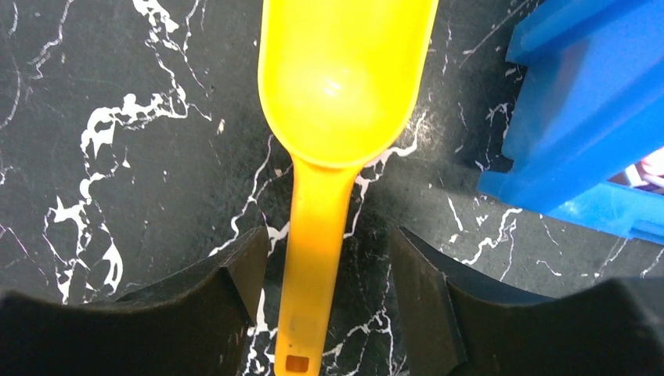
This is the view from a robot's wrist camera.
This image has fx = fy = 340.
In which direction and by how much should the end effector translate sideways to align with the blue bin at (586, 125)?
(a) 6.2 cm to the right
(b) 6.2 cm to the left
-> (a)
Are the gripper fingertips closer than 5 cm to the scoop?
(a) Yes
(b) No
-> (b)
